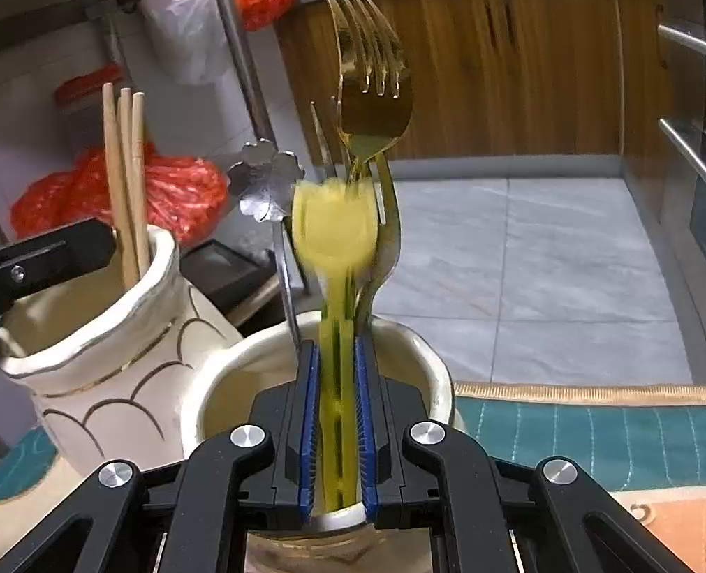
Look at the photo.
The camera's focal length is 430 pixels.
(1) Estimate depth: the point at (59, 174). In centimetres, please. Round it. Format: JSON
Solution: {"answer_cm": 57}
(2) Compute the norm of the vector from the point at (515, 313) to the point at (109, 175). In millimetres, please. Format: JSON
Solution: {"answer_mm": 963}
